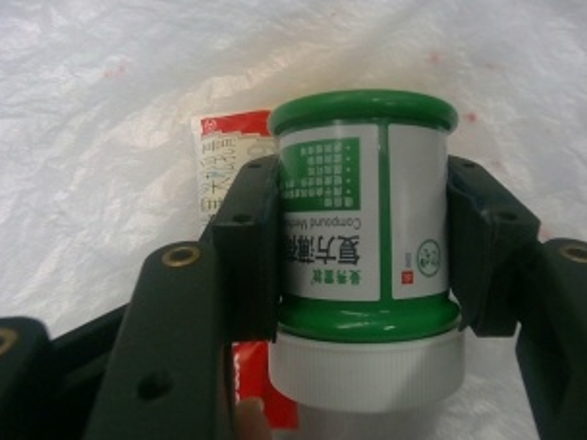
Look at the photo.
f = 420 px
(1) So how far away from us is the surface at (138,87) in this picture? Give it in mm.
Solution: It's 177 mm away.
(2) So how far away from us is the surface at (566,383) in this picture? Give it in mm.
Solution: It's 57 mm away.
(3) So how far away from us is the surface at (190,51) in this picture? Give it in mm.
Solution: It's 188 mm away.
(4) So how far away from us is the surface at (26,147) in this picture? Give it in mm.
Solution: It's 161 mm away.
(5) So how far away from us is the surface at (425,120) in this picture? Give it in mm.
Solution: It's 86 mm away.
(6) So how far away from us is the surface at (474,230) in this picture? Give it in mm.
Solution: It's 79 mm away.
